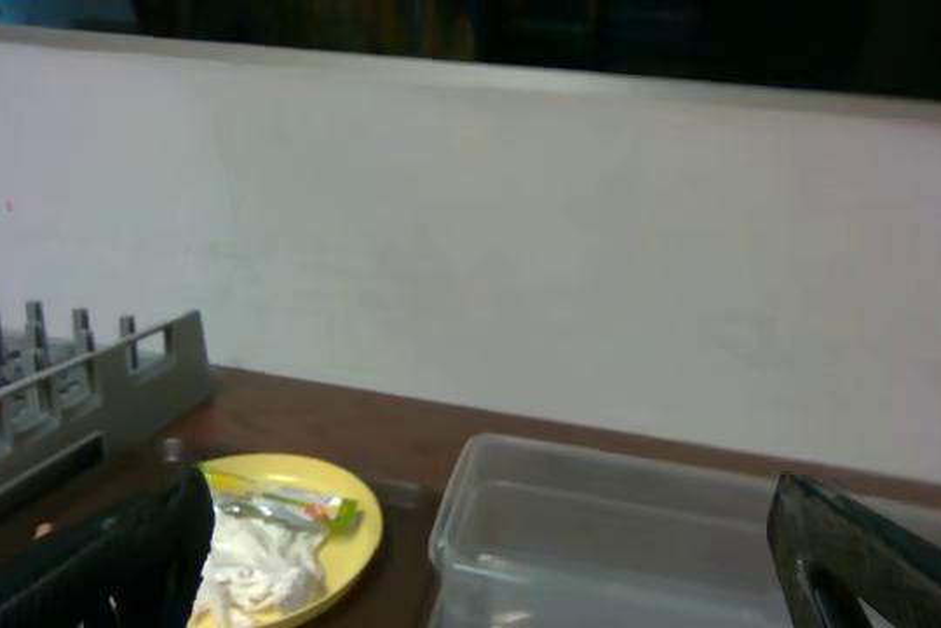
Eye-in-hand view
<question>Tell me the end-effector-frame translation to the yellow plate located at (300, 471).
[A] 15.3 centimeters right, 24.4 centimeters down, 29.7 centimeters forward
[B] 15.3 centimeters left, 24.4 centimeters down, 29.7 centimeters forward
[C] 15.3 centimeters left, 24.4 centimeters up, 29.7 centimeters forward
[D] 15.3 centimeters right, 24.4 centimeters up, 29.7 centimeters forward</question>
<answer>B</answer>
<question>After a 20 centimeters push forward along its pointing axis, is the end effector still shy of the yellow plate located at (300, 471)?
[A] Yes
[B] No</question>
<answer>A</answer>
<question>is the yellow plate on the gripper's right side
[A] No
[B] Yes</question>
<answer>A</answer>
